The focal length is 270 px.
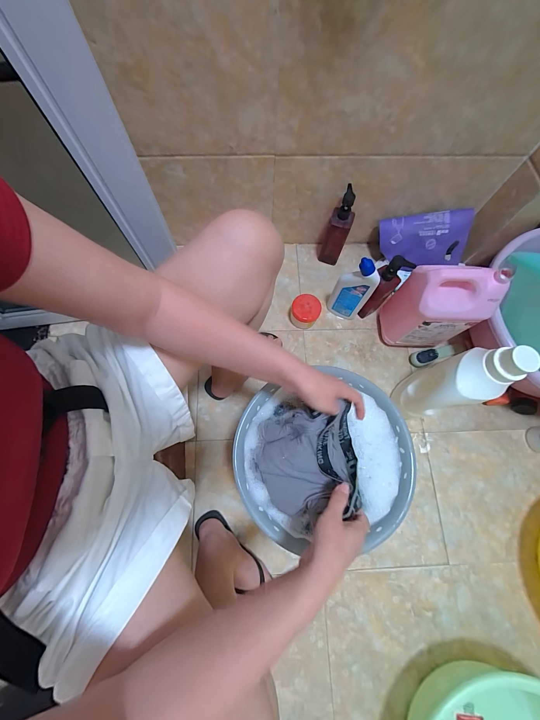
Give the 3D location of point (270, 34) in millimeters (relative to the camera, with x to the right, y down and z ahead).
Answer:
(1, -378, 319)

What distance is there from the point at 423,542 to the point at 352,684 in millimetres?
294

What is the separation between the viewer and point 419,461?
2.120 ft

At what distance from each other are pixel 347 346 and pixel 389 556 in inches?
18.63

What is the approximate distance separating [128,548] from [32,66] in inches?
19.13

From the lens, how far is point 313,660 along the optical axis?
53.5cm

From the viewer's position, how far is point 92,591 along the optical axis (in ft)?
0.961

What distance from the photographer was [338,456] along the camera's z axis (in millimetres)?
439

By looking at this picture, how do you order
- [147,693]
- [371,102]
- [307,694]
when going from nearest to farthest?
[147,693]
[371,102]
[307,694]

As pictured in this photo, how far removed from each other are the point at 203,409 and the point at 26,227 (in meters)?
0.526

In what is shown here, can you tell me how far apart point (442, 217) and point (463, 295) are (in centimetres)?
22.7

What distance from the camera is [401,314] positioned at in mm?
636

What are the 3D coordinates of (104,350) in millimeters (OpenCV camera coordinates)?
(-209, -13, 347)

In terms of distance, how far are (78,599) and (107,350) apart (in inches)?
10.48

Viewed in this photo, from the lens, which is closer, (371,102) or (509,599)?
(371,102)

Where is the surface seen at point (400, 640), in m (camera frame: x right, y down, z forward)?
(0.256, 0.551, 0.539)

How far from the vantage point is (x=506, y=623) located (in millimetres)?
532

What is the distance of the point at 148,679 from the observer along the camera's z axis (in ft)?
0.717

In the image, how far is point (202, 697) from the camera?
0.218m

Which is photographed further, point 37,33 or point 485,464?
point 485,464

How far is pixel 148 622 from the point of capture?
287 millimetres

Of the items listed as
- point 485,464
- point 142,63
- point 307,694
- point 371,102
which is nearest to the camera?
point 142,63

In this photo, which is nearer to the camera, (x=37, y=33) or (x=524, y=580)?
(x=37, y=33)
